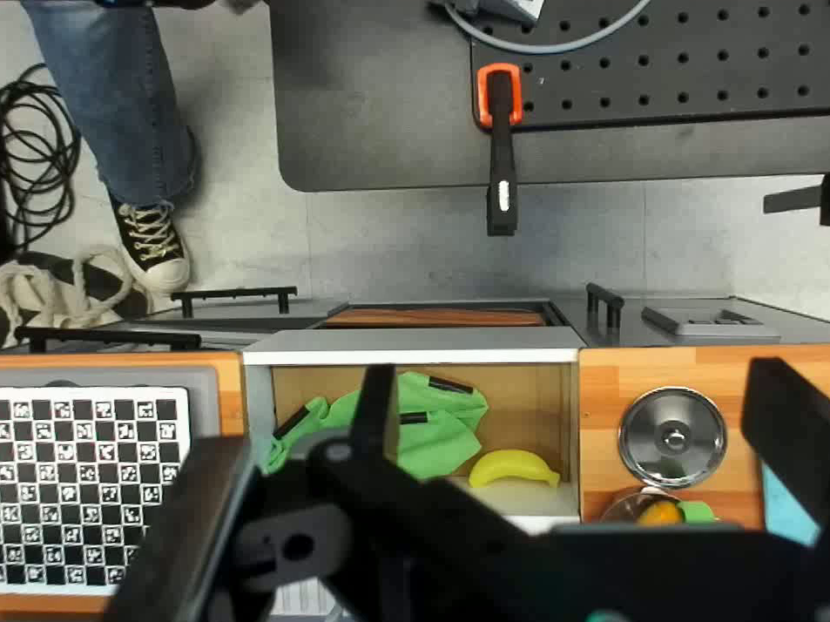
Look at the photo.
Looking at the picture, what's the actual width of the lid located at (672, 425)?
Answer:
Roughly 9.4 centimeters.
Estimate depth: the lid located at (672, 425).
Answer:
Roughly 58.4 centimeters.
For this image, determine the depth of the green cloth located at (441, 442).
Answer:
Roughly 67.5 centimeters.
